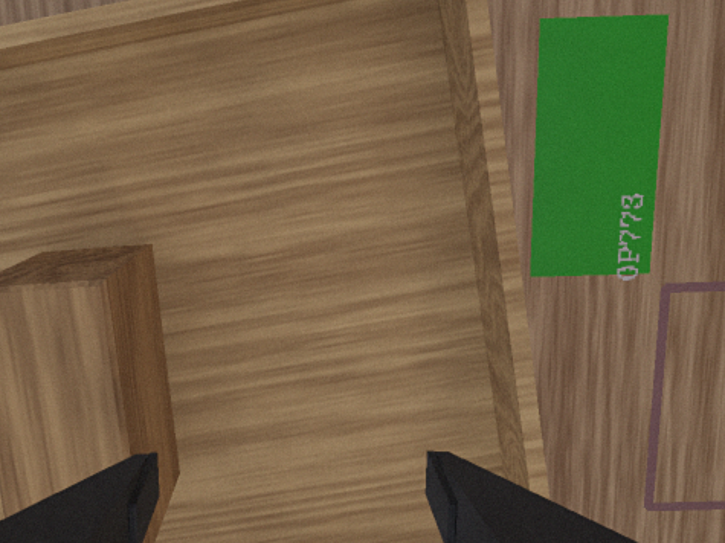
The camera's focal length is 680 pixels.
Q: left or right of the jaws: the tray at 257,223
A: left
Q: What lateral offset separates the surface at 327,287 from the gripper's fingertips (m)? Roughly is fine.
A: right: 0.01 m
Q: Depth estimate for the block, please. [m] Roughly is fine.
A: ~0.16 m
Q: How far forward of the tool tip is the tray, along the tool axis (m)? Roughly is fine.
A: ~0.06 m
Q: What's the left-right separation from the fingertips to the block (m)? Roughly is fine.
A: left: 0.05 m
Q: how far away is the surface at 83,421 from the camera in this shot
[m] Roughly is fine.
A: ~0.16 m
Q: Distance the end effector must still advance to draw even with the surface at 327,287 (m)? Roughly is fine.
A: ~0.06 m
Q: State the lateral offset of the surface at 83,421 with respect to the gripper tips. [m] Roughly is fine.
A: left: 0.05 m
